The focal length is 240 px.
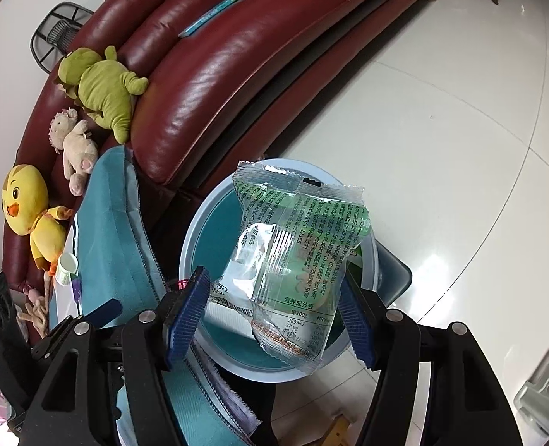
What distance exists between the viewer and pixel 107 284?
263 mm

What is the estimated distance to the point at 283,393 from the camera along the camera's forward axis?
0.593 meters

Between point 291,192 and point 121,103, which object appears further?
point 121,103

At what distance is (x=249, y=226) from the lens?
0.113m

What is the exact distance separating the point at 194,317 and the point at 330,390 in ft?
2.114

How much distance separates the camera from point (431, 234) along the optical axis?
1.670 ft

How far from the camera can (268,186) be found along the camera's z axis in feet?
0.392

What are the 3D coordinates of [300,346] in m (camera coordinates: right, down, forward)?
(0.013, 0.060, 0.104)

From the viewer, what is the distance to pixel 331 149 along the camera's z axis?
0.719 metres

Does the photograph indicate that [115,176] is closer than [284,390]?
Yes

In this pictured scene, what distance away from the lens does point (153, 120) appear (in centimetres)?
51.6

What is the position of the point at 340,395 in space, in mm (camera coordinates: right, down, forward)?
(182, 477, 512)

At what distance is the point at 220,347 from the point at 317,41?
70.8cm

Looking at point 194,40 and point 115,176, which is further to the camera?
point 194,40

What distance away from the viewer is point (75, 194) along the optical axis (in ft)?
2.114

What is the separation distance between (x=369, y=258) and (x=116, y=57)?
101.0 centimetres

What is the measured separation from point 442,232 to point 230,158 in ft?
1.968
